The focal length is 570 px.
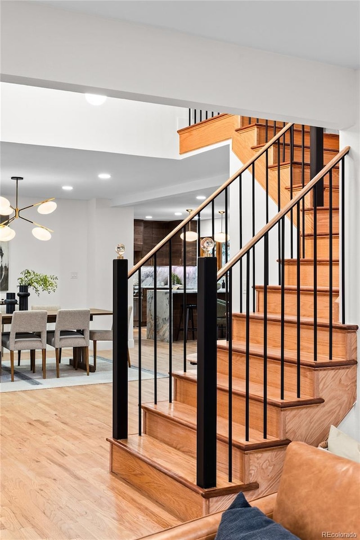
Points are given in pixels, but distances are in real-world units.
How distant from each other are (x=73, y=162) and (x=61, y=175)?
935 mm

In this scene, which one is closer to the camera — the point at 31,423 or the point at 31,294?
the point at 31,423

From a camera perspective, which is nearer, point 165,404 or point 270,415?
point 270,415

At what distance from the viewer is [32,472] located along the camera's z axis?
372 cm

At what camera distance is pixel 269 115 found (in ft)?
10.6

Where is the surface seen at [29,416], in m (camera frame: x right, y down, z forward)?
(-1.38, 1.34, 5.20)

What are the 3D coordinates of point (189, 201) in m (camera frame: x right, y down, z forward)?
(0.18, -1.22, 10.18)

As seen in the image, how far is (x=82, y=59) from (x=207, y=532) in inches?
83.8

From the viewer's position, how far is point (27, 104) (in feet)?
18.9

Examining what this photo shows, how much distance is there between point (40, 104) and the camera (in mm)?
5828

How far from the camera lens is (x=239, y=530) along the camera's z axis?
153 centimetres

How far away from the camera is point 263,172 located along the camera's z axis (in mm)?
5094

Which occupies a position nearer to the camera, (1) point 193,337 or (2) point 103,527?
(2) point 103,527

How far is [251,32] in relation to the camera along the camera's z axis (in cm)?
290

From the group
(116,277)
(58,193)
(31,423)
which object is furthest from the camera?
(58,193)

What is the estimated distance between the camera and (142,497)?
3283 millimetres

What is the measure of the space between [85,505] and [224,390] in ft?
3.44

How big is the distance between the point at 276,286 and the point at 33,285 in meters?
4.78

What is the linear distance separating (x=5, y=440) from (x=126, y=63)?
10.1 feet

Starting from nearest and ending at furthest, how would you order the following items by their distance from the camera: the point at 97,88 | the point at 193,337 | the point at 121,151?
1. the point at 97,88
2. the point at 121,151
3. the point at 193,337

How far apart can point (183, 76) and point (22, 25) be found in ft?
2.69

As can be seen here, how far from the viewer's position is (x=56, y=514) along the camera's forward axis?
10.1 ft

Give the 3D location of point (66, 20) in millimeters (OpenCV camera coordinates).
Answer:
(-535, -1178, 2684)
